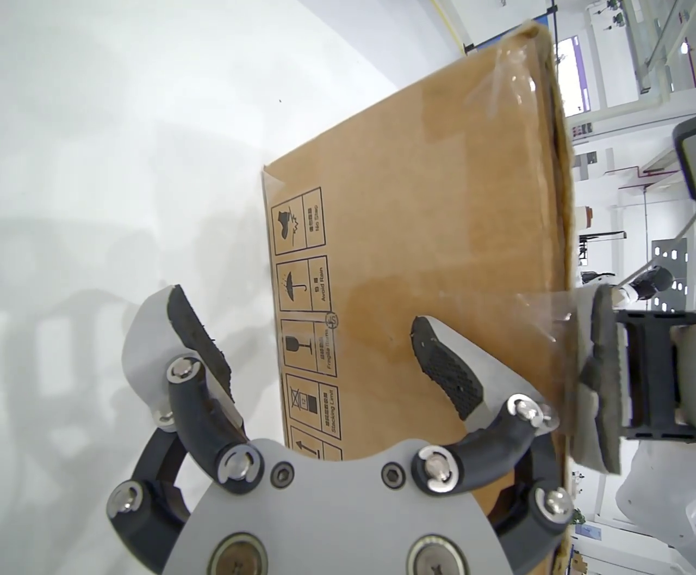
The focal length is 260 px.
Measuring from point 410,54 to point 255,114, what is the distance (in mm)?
2118

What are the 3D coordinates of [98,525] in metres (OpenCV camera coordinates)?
(-0.419, 0.405, 0.399)

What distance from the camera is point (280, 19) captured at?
782 mm

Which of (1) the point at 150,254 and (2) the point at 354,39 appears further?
(2) the point at 354,39

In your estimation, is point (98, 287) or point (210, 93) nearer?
point (98, 287)

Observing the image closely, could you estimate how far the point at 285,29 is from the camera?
79.2 cm

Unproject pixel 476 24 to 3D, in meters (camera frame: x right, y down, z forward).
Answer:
(1.709, -3.340, 2.949)

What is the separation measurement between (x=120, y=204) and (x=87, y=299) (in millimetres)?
179

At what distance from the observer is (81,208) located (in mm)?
414

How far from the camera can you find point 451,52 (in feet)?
9.40

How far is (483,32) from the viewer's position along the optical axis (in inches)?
121.24

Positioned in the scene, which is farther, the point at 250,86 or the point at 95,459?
the point at 250,86

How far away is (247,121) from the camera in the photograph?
664mm

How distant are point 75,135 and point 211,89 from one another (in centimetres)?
32.3

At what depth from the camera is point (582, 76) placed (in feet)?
15.96

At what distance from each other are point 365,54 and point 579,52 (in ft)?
21.95

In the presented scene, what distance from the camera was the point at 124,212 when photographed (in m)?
0.46

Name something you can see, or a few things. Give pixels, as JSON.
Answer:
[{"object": "box", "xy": [413, 218]}]
